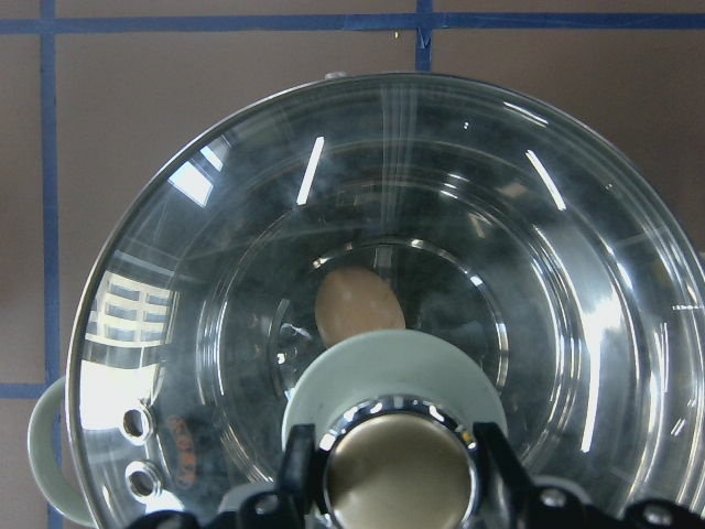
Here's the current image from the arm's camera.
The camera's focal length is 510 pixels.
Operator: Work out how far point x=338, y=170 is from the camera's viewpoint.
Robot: About 0.23 metres
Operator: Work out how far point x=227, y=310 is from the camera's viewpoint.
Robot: About 0.24 metres
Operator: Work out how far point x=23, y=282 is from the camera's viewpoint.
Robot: About 0.33 metres
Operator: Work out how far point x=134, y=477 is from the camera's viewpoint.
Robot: About 0.20 metres
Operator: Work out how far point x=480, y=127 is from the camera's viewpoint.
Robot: About 0.20 metres
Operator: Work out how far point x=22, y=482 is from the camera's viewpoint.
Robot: About 0.34 metres
